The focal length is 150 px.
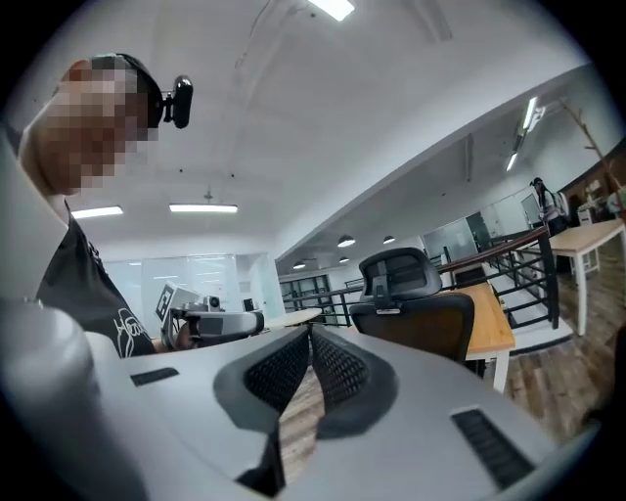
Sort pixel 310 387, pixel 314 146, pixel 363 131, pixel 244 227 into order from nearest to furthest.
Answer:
pixel 310 387 → pixel 363 131 → pixel 314 146 → pixel 244 227

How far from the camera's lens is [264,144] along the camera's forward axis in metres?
2.295

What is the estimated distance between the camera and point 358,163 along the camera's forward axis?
1.875 metres

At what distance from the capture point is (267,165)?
9.022ft

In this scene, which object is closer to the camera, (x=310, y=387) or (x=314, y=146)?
(x=310, y=387)

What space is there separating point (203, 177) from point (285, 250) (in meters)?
2.481

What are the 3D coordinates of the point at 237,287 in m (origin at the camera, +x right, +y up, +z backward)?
(-1.813, -0.817, -3.304)

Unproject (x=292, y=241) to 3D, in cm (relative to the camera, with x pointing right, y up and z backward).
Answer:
(-44.2, 27.8, -334.5)

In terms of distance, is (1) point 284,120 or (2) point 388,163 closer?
(2) point 388,163

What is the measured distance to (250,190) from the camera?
320.1 centimetres

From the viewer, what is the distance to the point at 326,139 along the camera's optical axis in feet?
7.739

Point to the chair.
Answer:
[411, 313]

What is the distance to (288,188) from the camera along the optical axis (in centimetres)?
344.9

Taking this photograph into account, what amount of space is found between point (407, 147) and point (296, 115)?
6.026 ft

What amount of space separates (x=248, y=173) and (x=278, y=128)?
1136 millimetres

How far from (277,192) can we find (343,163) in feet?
6.457

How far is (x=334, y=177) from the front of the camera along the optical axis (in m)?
2.268

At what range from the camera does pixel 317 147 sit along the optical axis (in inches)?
100.22
